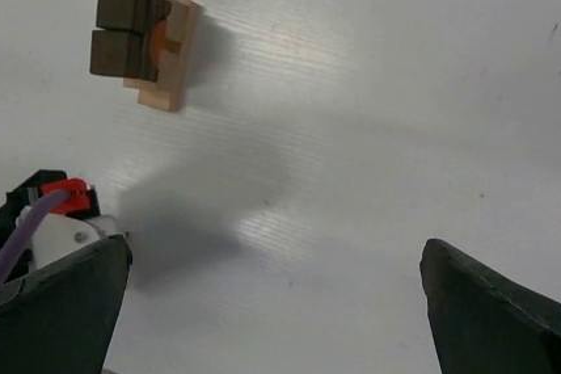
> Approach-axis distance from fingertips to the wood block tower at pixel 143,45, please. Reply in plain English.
The fingertips would come level with the wood block tower at pixel 143,45 after a forward move of 21.8 centimeters.
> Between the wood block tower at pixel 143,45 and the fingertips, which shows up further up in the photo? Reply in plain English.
In the photo, the wood block tower at pixel 143,45 appears further up.
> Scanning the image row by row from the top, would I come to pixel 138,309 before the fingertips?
No.
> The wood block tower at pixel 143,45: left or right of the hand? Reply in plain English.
With respect to the fingers, the wood block tower at pixel 143,45 is located on the left.
